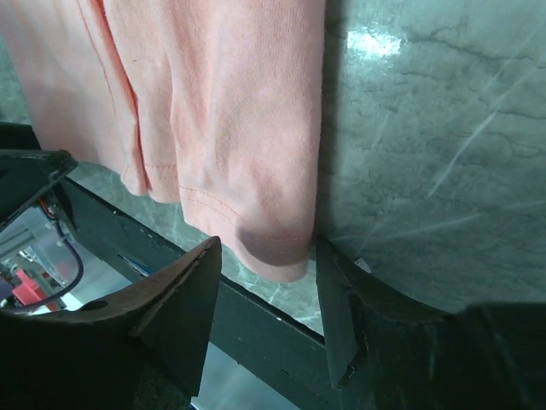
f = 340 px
How far forward along the approach axis does the cloth at (190, 96) sit relative to the gripper's fingertips?

Approx. 4.0 centimetres

Looking at the image, how far left or right of the fingertips is the cloth at (190, 96)?

3.2 centimetres to the left

